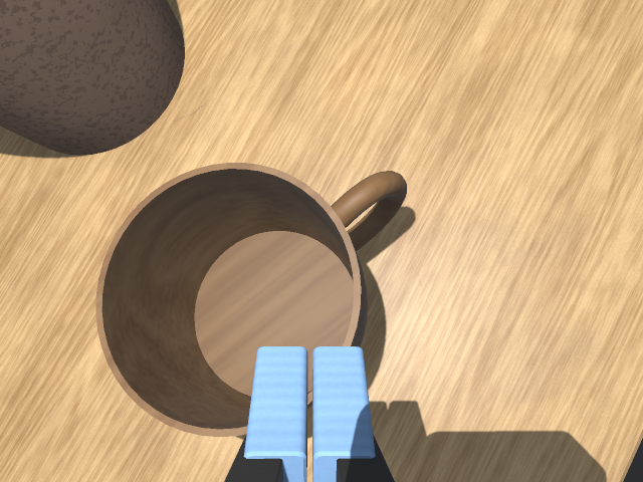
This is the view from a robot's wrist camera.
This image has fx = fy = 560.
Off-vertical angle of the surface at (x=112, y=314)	0 deg
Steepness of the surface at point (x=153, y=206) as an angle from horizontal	89 deg
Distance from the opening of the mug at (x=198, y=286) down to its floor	0.077 m
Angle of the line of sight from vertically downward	15 deg
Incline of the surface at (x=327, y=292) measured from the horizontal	0 deg
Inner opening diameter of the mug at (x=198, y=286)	0.091 m
